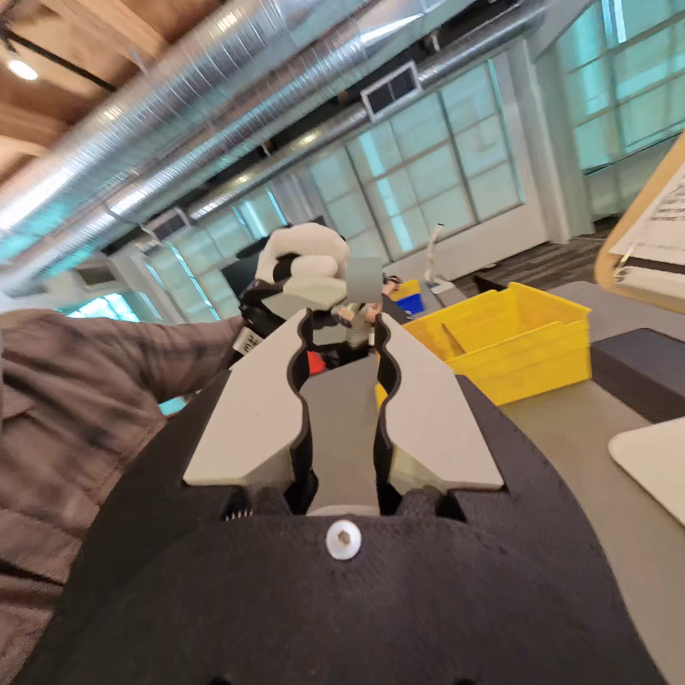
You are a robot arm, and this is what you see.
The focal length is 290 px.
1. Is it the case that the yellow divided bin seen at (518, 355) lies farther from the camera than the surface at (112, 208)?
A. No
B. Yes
A
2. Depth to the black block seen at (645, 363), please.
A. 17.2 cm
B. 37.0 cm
B
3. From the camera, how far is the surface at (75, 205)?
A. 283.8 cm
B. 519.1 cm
A
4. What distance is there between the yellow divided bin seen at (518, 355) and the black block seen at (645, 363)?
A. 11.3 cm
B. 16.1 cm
B
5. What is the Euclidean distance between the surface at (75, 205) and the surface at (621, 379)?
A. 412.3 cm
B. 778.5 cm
A
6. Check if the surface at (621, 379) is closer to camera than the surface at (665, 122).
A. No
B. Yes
B
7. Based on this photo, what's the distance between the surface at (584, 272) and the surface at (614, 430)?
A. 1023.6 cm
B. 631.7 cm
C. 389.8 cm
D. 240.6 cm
C
